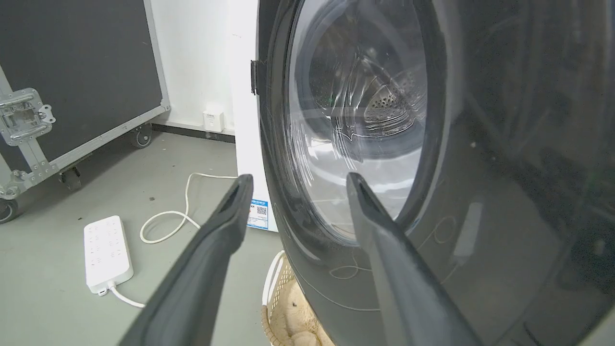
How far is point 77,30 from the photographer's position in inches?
26.52

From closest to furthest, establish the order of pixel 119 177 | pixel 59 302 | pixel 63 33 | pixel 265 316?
1. pixel 265 316
2. pixel 59 302
3. pixel 63 33
4. pixel 119 177

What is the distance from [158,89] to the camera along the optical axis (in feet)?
3.553

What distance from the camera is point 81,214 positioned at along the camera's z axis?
745mm

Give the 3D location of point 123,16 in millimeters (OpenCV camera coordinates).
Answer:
(-664, -554, 821)

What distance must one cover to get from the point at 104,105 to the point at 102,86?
0.067 meters

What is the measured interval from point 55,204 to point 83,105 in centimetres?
35.9

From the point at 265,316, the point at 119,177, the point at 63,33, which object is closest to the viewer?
the point at 265,316

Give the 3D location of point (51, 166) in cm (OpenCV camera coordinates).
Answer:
(-76.8, -0.1, 67.4)

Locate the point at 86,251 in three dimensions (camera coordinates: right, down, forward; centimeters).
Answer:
(-58.0, 22.3, 59.9)

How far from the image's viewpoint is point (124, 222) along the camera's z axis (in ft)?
2.388

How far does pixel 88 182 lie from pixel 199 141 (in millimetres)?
479

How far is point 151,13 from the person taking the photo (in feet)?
3.087

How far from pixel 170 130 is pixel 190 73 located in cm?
35.8

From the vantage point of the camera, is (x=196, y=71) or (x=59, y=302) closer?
(x=59, y=302)

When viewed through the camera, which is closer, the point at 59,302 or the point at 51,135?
the point at 59,302

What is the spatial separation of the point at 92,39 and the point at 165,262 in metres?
0.756

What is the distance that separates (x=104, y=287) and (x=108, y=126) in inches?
23.82

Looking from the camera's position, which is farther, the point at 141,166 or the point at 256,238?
the point at 141,166

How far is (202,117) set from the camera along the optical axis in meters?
1.180

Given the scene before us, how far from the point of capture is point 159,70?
3.470ft

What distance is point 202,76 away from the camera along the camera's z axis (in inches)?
41.95

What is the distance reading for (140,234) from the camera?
2.262 ft
